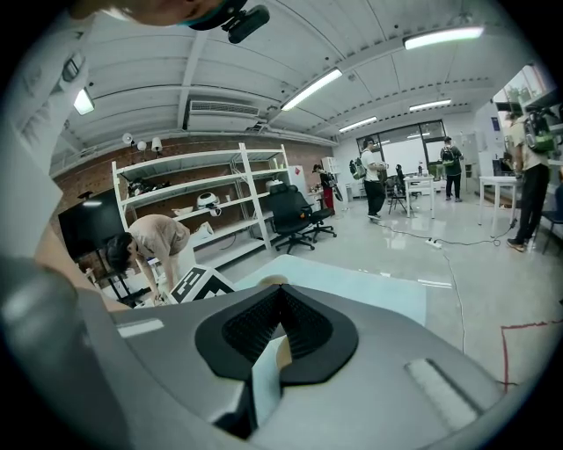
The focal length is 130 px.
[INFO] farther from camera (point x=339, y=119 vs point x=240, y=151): point x=339, y=119
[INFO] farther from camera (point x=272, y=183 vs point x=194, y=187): point x=272, y=183
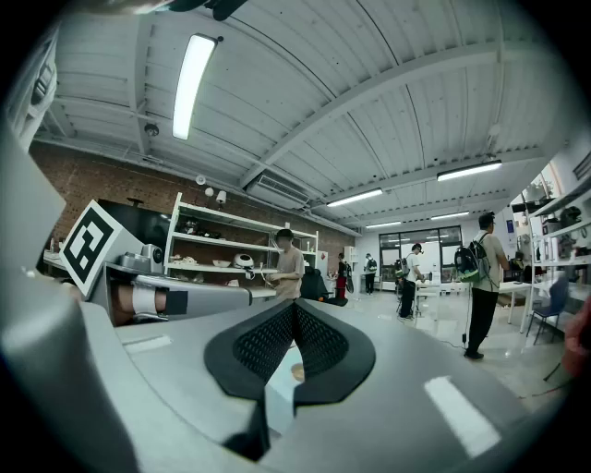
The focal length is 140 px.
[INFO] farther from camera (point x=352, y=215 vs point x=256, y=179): point x=352, y=215
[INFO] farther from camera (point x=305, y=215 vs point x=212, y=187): point x=305, y=215
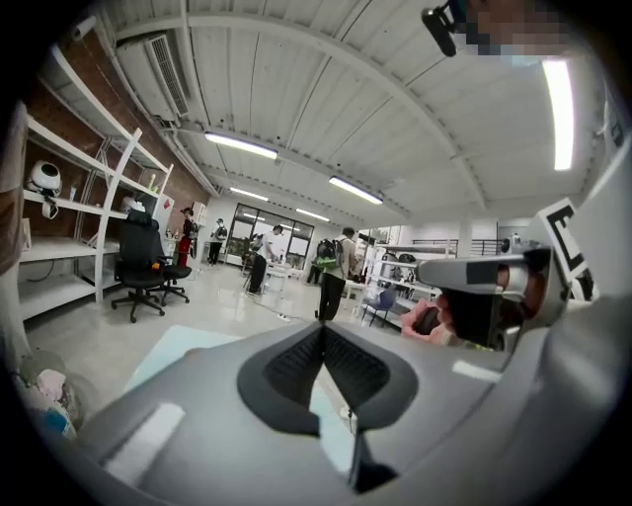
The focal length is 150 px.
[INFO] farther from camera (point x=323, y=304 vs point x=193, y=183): point x=193, y=183
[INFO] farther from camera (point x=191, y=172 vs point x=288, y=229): point x=288, y=229
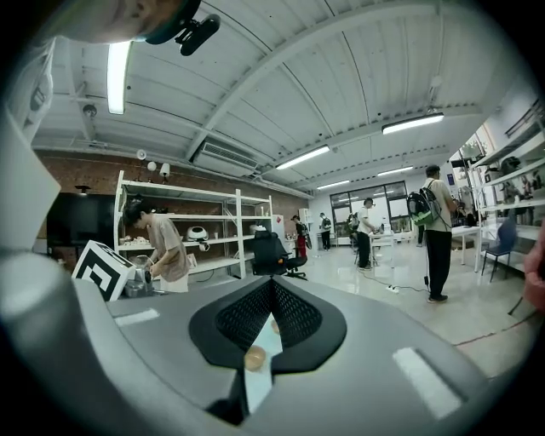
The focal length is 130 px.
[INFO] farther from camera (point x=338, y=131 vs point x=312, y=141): point x=312, y=141
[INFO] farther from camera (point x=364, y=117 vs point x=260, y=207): point x=260, y=207
